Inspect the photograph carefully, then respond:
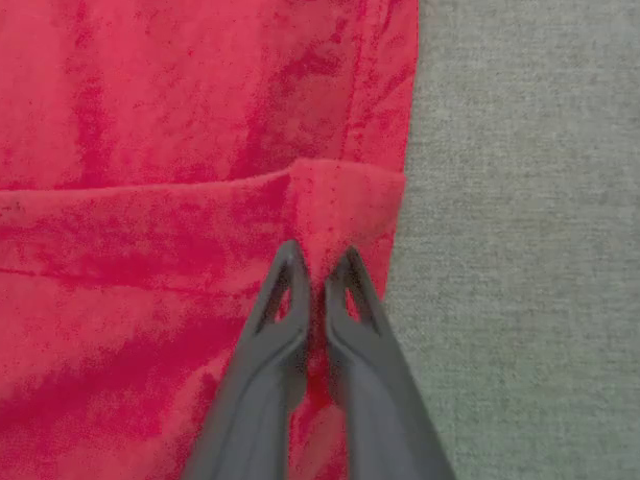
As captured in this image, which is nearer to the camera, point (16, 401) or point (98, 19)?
point (16, 401)

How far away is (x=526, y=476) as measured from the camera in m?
0.129

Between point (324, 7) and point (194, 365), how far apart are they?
10.5 cm

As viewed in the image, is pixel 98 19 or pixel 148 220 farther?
pixel 98 19

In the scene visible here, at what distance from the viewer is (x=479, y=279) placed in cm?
13.6

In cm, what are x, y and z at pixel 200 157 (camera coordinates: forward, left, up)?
(13.9, 3.3, 2.3)

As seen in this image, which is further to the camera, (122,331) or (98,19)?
(98,19)

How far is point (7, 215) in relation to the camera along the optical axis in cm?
13.3

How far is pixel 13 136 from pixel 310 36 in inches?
3.65

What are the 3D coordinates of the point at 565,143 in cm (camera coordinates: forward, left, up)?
(14.3, -6.9, 2.7)

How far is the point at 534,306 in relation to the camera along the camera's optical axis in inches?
5.29

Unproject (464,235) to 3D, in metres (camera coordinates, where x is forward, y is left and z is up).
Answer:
(0.139, -0.038, 0.001)

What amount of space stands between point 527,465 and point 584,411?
0.063 ft

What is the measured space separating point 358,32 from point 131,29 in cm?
6.8

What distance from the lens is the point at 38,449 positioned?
129mm

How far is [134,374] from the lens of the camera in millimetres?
132

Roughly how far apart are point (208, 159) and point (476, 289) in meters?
0.079

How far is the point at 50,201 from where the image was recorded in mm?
132

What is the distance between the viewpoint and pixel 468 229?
0.456 feet

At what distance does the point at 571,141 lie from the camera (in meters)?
0.143

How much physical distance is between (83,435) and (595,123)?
0.521 feet
